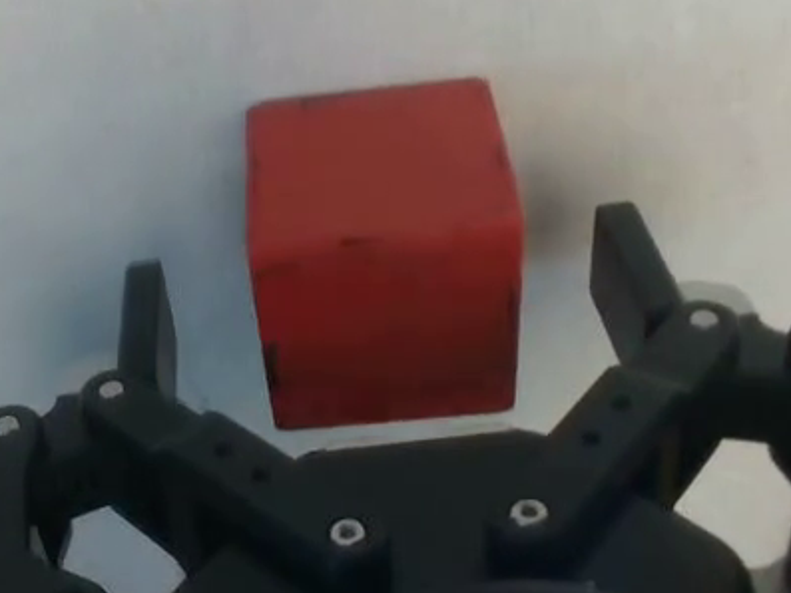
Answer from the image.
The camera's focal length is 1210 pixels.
(1) Teleop here, how wide is the cube at (385, 275) so I can set the jaws in inches?
Solution: Roughly 1.8 inches.
(2) What is the longest dimension of the cube at (385, 275) in inches?
Solution: About 2.6 inches, I think.
(3) What is the distance between the camera and the cube at (385, 275) in inches?
Solution: Depth: 8.2 inches.
